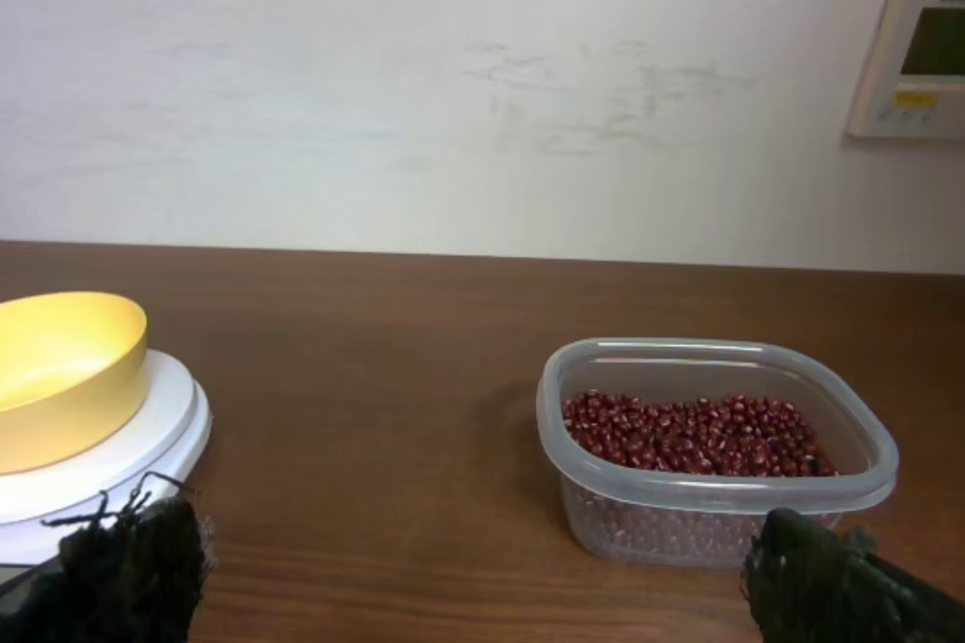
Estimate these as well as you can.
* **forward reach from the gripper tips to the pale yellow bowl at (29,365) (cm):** 22.7
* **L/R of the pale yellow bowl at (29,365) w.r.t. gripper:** left
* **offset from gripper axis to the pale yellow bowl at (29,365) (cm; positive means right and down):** -27.2, 9.5
